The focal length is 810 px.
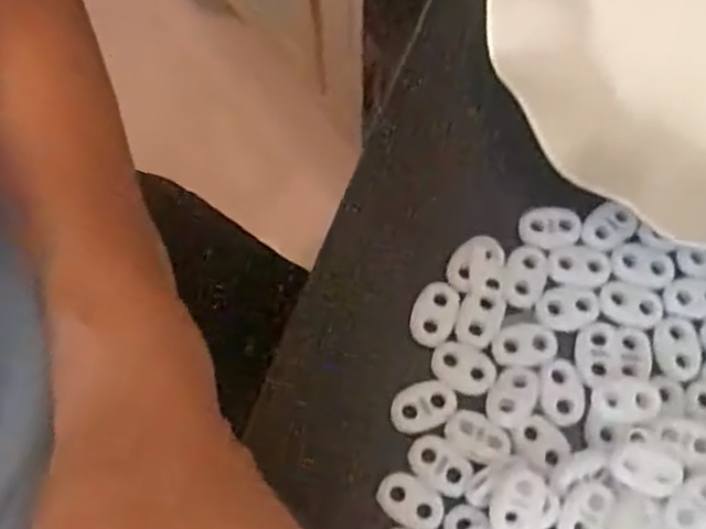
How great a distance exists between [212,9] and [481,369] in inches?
37.06

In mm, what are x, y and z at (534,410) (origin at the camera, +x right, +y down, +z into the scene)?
(61, 49, 272)

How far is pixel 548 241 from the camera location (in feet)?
0.948

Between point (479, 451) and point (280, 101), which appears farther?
point (280, 101)

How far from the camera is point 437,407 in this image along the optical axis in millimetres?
274

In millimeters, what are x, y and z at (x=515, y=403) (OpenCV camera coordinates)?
(54, 47, 270)

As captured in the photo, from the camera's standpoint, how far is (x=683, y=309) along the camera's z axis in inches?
11.16

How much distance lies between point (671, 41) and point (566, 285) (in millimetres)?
115

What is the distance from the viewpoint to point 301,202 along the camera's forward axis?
4.300ft

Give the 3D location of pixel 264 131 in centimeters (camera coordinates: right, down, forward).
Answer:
(-13.6, -20.4, 124.9)

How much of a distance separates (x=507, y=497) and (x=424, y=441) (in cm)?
3.4

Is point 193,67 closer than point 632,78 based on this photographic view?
No

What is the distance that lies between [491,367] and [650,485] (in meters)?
0.063

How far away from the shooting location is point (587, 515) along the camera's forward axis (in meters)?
0.254

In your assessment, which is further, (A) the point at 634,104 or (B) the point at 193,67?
(B) the point at 193,67

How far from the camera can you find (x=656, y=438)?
0.856 ft

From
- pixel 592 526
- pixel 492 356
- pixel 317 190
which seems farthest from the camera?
pixel 317 190

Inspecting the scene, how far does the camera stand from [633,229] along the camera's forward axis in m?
0.291

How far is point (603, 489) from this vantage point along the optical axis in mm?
259

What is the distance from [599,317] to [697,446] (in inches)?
2.06

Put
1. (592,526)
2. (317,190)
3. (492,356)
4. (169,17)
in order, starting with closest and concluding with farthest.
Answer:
(592,526) < (492,356) < (169,17) < (317,190)

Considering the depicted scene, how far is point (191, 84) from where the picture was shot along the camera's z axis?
123.8cm
